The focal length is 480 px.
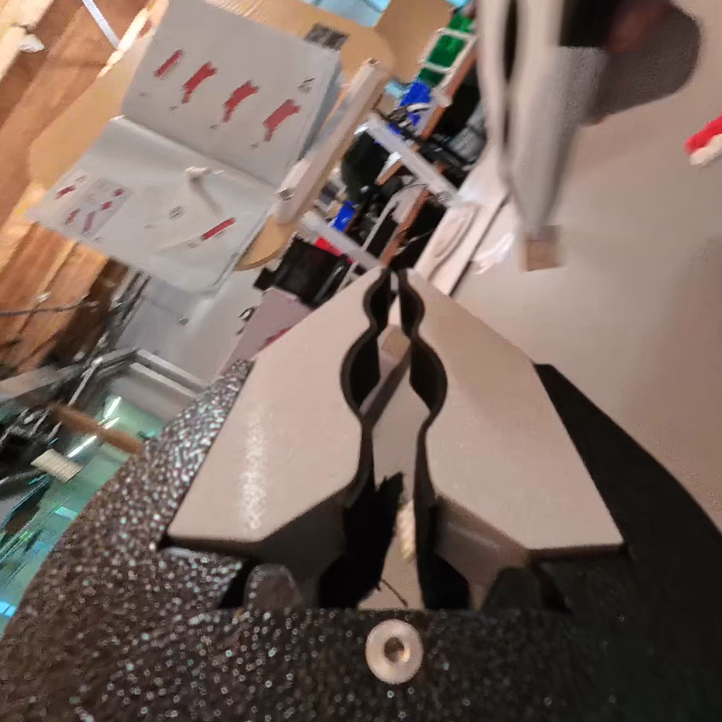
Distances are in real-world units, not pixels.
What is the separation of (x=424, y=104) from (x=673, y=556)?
1980 mm

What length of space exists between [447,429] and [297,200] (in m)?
0.363

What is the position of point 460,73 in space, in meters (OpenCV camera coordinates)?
(0.359, -1.024, 1.579)

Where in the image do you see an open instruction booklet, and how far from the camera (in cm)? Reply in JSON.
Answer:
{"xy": [203, 147], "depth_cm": 42.1}

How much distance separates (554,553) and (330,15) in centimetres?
60.8

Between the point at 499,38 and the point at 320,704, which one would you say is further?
the point at 499,38

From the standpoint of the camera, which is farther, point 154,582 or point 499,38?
point 499,38

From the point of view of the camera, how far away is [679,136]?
22.3cm

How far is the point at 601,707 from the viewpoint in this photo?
0.048 m

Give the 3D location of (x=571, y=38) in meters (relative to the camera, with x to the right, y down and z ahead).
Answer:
(0.057, -0.086, 0.116)

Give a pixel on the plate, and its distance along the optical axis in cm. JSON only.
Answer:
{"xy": [542, 252], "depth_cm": 16.8}

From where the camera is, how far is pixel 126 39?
3.946 metres

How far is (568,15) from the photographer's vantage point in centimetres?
11.1

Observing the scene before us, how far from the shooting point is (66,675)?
0.184 feet

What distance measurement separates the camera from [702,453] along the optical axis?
0.460 ft

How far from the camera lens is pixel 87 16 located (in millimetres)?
3818

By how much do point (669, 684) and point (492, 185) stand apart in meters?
0.477

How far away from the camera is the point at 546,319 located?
0.841 ft

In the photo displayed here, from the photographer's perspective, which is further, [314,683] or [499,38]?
[499,38]
